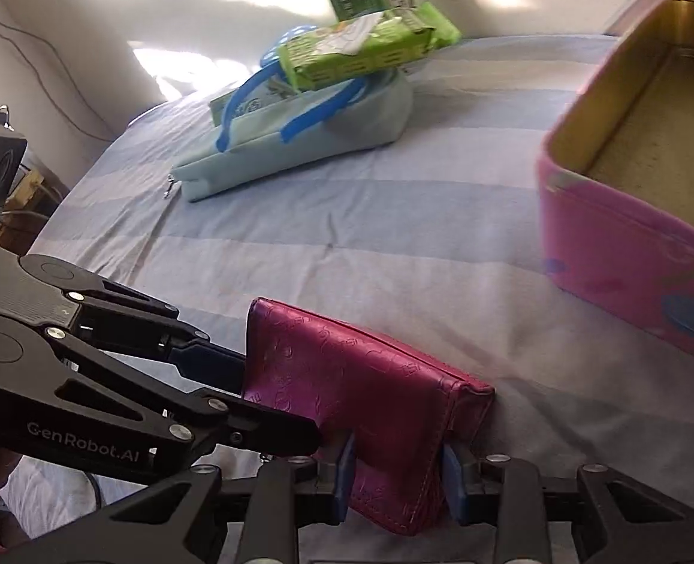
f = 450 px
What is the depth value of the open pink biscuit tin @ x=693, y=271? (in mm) 118 millimetres.
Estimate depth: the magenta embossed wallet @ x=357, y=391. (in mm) 137 millimetres.
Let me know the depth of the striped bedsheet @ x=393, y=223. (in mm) 264 millimetres.
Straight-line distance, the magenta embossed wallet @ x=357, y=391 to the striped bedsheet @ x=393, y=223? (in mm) 147 millimetres.
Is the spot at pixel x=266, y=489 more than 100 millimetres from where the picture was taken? No.
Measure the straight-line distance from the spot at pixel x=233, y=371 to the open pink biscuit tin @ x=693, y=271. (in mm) 192 millimetres.
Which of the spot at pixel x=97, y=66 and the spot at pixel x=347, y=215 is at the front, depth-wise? The spot at pixel x=347, y=215.
